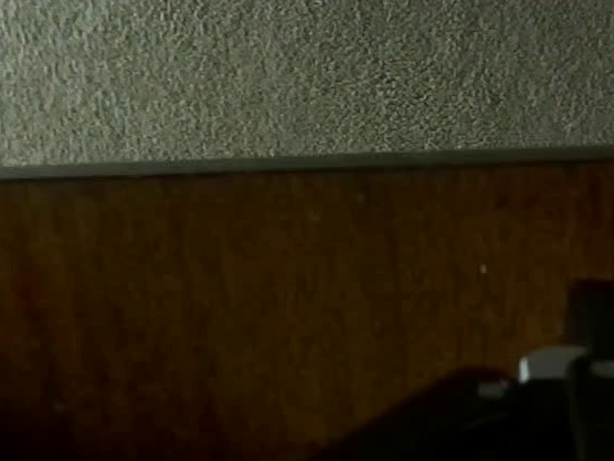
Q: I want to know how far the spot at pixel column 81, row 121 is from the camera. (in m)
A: About 1.109 m
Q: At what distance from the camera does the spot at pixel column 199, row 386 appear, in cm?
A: About 24.2 cm
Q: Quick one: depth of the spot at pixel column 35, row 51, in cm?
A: About 110.8 cm
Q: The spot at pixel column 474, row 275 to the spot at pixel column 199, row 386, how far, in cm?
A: About 8.9 cm
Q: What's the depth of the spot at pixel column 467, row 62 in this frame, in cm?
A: About 91.4 cm
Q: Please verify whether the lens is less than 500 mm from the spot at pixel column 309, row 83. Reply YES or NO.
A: NO
